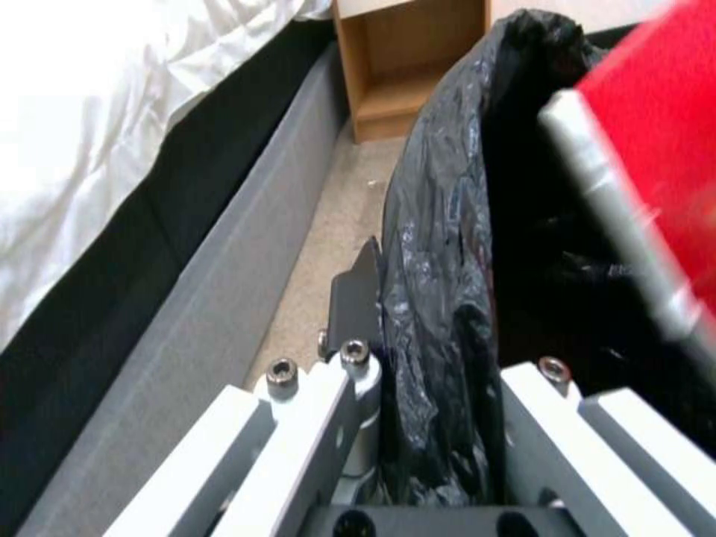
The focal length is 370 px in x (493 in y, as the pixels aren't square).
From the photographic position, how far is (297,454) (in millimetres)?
67

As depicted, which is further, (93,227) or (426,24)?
(426,24)

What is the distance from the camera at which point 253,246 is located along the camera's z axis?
666mm

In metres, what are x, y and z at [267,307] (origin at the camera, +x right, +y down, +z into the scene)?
(-0.172, 0.060, 0.700)

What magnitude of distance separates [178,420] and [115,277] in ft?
0.539

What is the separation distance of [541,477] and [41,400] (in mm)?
450

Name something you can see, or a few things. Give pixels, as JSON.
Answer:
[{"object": "bin", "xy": [440, 260]}]

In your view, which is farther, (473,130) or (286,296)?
(286,296)

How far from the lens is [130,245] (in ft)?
1.492

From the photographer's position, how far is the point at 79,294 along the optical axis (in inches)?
15.38

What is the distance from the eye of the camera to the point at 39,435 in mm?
350

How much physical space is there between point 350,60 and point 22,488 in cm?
97.5

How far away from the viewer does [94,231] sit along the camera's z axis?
353 millimetres

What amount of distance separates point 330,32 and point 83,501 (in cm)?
116.4

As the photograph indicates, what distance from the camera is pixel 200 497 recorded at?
2.47 inches

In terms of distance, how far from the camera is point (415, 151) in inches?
4.72

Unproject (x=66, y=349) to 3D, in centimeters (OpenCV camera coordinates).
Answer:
(-30.4, 6.6, 37.7)

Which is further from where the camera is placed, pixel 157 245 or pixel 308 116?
pixel 308 116
